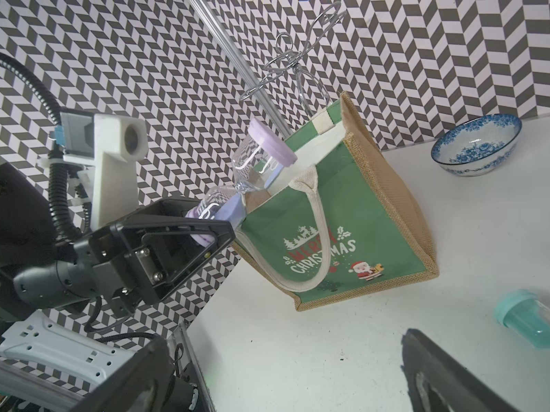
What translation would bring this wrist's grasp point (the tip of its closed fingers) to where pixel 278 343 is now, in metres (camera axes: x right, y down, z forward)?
(0.008, 0.189, 0.331)

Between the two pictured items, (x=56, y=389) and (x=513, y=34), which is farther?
(x=56, y=389)

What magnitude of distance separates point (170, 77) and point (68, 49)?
233mm

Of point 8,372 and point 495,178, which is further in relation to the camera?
point 8,372

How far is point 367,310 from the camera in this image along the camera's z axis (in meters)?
0.362

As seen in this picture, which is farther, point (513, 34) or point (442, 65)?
point (442, 65)

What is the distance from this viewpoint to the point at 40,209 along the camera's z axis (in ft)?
0.641

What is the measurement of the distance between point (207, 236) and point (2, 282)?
19.3 centimetres

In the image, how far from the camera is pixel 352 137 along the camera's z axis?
247 mm

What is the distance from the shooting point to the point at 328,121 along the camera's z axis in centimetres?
41.5

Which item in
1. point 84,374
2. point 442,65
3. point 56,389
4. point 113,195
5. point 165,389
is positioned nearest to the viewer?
point 165,389

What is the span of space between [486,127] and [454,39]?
162mm

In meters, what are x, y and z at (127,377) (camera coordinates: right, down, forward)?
(-0.045, 0.049, 0.067)

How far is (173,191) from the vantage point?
28.21 inches

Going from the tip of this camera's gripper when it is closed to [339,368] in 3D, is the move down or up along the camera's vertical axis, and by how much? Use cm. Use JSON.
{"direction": "down", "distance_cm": 16.6}

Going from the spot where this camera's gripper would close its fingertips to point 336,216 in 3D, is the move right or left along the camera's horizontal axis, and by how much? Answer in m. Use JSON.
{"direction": "right", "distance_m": 0.081}

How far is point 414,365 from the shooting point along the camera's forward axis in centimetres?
7.9

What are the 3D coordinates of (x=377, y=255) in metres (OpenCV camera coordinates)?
(0.148, 0.068, 0.332)

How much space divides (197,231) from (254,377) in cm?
35.7

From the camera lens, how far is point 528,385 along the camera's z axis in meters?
0.208

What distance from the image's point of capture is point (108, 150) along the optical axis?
17.7 cm

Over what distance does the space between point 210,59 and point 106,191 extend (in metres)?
0.724

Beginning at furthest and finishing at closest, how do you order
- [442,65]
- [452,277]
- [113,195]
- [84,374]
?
[442,65]
[84,374]
[452,277]
[113,195]

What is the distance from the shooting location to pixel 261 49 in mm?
727

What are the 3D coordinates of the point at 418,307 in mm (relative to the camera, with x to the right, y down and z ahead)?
(198, 132, 315)

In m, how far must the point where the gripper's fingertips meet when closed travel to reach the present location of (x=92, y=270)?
0.153

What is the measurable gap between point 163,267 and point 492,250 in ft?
1.317
